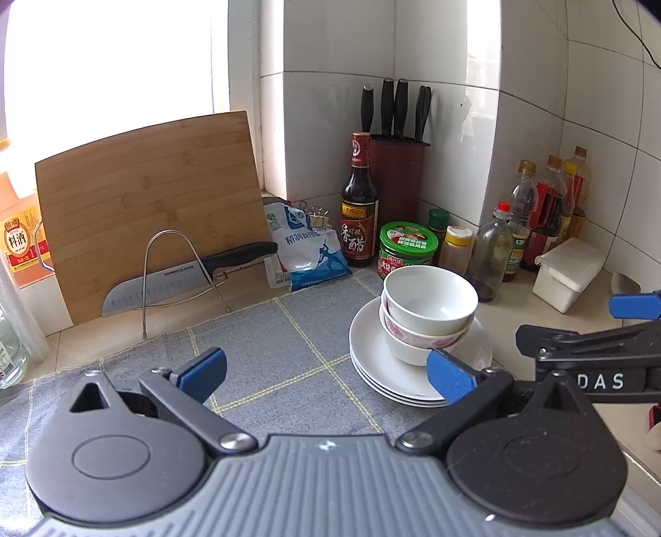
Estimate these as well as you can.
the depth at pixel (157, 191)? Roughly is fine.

Roughly 39 centimeters from the viewpoint.

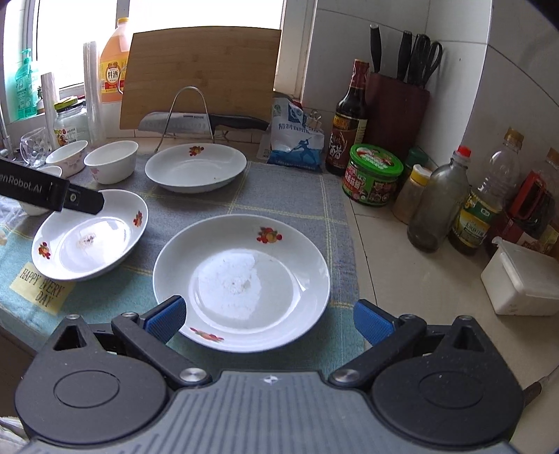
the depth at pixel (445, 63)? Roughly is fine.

Roughly 32 centimeters from the viewpoint.

